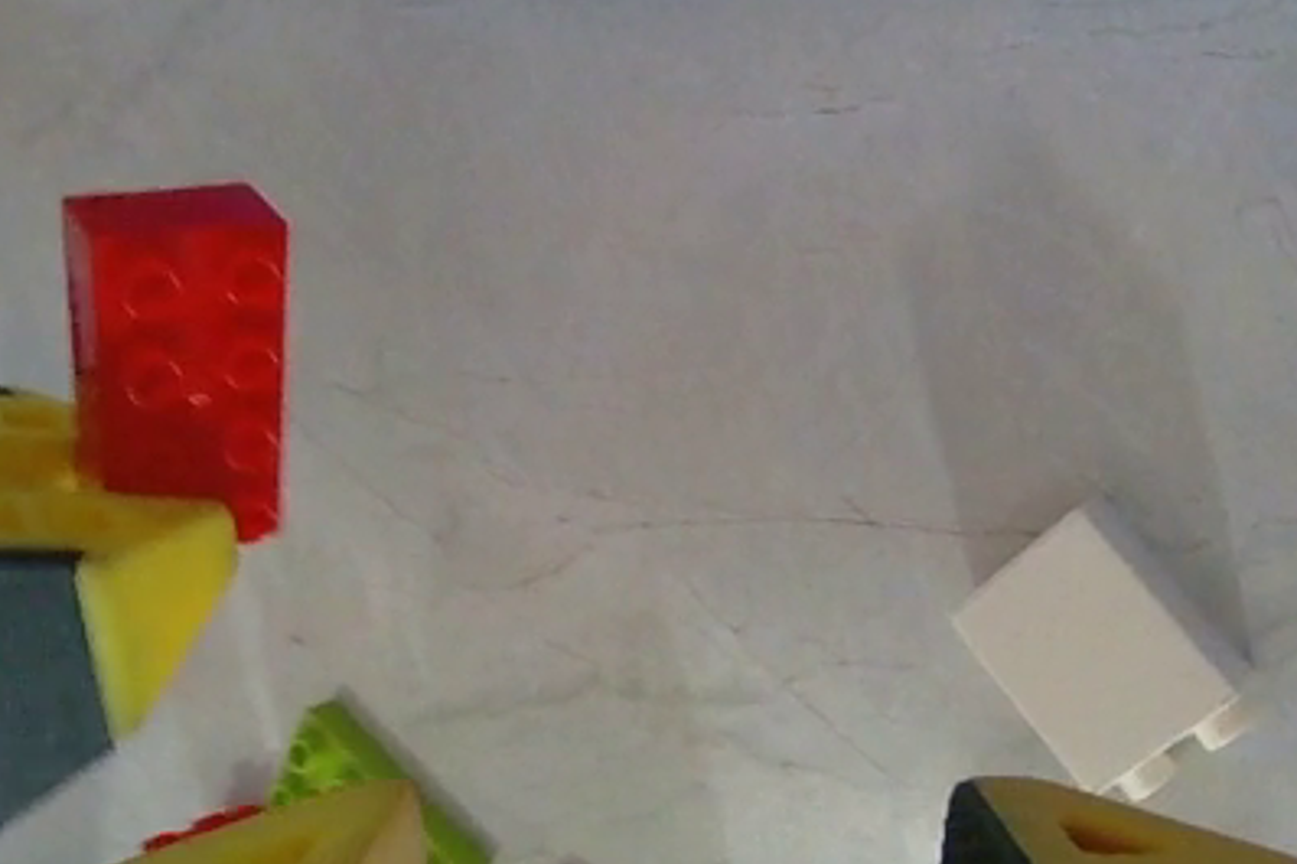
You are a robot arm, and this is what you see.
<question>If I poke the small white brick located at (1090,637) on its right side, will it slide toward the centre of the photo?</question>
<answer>Yes</answer>
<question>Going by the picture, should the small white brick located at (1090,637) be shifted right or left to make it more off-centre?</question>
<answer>Right</answer>
